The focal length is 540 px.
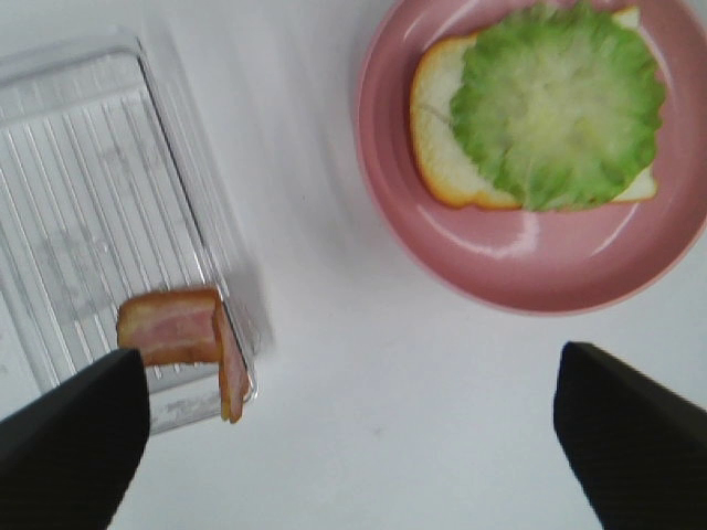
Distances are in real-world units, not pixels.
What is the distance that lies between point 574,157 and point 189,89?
21.6 centimetres

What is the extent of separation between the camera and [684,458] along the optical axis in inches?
3.14

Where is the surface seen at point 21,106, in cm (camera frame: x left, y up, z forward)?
(18.1, 7.4, 30.3)

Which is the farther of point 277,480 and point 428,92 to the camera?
point 277,480

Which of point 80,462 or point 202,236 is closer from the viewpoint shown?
point 80,462

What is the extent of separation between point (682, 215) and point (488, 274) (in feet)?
0.374

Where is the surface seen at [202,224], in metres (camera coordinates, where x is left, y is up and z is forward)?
(0.085, 0.009, 0.312)

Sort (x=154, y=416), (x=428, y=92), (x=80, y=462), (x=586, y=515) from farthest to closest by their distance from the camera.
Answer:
(x=586, y=515) → (x=154, y=416) → (x=428, y=92) → (x=80, y=462)

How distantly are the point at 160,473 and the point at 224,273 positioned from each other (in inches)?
4.79

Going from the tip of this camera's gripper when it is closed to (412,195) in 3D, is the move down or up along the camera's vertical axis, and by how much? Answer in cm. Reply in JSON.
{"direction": "up", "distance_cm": 5.7}

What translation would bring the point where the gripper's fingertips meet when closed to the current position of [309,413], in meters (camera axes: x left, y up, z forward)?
(0.024, -0.070, 0.202)

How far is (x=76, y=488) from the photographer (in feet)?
0.301

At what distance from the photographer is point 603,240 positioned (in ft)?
1.050

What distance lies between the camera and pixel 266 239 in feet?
1.037

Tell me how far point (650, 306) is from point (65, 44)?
37.0 centimetres

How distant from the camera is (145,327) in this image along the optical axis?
0.308 metres

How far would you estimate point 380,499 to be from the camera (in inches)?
12.92

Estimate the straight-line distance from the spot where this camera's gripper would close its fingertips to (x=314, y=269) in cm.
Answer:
19.9

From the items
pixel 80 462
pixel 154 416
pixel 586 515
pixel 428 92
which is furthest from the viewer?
pixel 586 515

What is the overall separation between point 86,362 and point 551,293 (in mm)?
267

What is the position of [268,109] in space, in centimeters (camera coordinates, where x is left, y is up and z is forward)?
(4.7, 7.5, 31.2)

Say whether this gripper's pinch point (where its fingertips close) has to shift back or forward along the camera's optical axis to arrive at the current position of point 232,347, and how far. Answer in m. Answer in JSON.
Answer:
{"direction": "forward", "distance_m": 0.136}

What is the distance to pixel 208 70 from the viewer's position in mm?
309

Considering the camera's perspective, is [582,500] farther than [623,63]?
Yes

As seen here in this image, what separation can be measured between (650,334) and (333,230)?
20.3 centimetres

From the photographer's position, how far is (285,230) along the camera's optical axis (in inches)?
12.45

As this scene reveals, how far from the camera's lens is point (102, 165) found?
307mm
